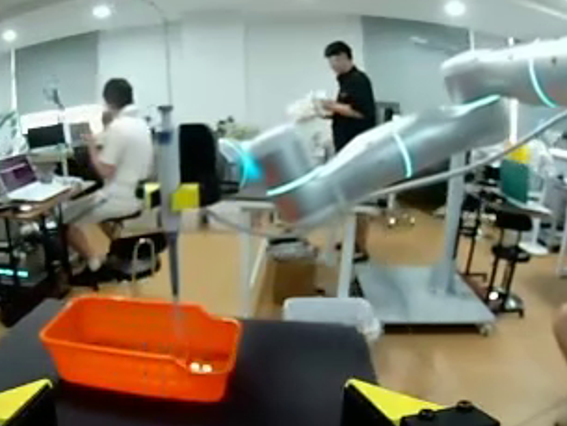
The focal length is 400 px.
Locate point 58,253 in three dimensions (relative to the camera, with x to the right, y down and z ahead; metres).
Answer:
(-1.623, 0.287, 2.527)

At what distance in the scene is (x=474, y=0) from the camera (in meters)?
3.556

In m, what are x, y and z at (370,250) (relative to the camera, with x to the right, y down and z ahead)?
(0.772, 0.312, 3.399)

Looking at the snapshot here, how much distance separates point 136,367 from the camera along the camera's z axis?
18.97 inches

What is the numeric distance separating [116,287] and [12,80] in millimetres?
4924

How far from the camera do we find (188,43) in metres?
4.742

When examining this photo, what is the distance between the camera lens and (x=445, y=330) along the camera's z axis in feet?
6.987

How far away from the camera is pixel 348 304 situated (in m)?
1.869

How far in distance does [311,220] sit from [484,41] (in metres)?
5.797

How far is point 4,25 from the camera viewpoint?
11.143 feet

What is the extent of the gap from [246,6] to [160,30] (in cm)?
131.3

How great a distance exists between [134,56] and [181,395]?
5.465 meters

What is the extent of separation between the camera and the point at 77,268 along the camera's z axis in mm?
2551

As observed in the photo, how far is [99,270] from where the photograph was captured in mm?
2597

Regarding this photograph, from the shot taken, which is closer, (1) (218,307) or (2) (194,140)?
(2) (194,140)

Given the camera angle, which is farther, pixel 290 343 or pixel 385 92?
pixel 385 92

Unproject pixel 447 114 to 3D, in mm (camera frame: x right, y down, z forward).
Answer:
(269, -158, 586)

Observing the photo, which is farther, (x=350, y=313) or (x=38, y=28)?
(x=38, y=28)

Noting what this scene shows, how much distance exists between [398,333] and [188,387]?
6.014ft

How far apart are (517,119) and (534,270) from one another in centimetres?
302.9

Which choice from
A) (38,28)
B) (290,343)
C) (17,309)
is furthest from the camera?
(38,28)

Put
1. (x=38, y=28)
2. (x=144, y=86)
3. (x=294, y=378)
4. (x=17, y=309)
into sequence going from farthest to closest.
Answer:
(x=144, y=86)
(x=38, y=28)
(x=17, y=309)
(x=294, y=378)

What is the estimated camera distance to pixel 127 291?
250.4 centimetres
